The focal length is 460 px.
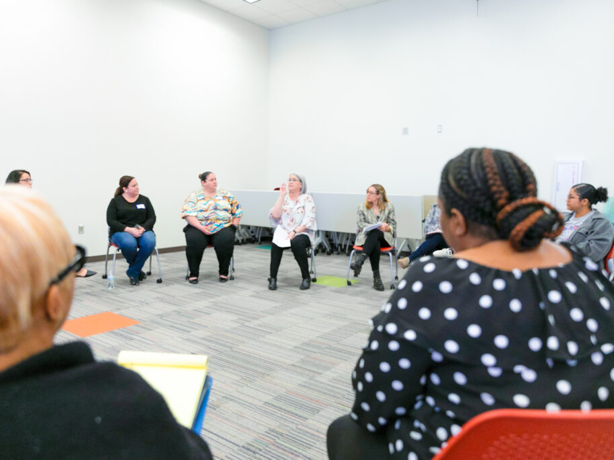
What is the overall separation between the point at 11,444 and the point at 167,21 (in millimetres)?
6774

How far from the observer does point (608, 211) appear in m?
5.30

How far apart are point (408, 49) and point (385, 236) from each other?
337 cm

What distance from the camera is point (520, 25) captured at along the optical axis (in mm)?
5777

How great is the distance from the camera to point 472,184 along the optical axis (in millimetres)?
925

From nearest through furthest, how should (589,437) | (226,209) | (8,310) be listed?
(8,310) < (589,437) < (226,209)

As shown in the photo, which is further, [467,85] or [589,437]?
[467,85]

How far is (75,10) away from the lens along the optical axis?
17.3 feet

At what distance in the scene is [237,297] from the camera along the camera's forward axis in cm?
413

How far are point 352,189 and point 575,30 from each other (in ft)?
11.3

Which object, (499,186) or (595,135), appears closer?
(499,186)

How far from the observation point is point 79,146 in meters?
5.44

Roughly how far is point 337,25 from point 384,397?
23.9ft

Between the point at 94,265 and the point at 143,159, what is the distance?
1572mm

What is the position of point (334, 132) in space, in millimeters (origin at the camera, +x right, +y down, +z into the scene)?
(440, -1561, 7364)

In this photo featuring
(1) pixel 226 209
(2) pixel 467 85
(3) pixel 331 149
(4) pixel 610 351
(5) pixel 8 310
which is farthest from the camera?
(3) pixel 331 149

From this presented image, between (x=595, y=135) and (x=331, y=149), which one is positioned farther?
(x=331, y=149)

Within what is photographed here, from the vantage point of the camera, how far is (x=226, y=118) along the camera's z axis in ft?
24.1

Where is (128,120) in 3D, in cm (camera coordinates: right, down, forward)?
(-233, -143, 595)

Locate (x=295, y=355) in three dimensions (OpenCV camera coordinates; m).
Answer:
(-0.07, 0.76, 2.79)

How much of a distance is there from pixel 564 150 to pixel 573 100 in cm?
58

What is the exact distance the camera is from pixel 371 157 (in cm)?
706

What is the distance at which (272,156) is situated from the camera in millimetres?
8152
